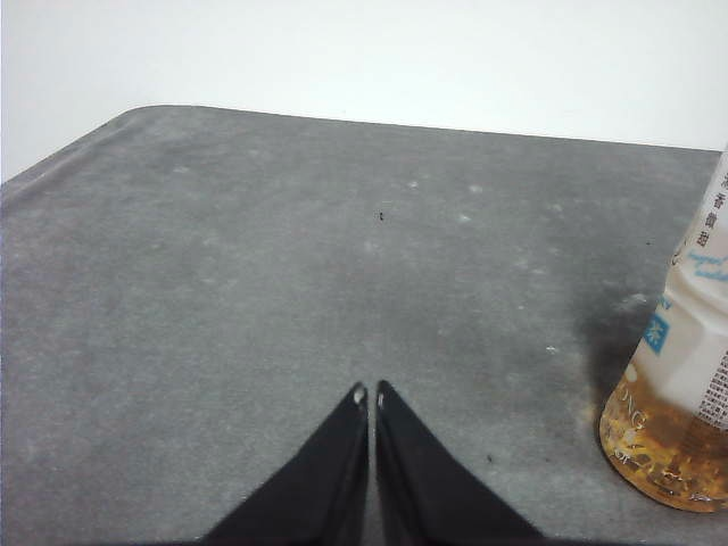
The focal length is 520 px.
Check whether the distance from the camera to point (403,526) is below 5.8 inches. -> yes
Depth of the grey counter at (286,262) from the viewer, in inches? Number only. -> 15.6
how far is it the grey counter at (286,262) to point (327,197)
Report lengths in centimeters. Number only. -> 12.1
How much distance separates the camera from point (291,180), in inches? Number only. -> 20.7
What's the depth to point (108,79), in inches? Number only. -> 26.1
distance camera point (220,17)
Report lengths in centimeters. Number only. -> 62.2
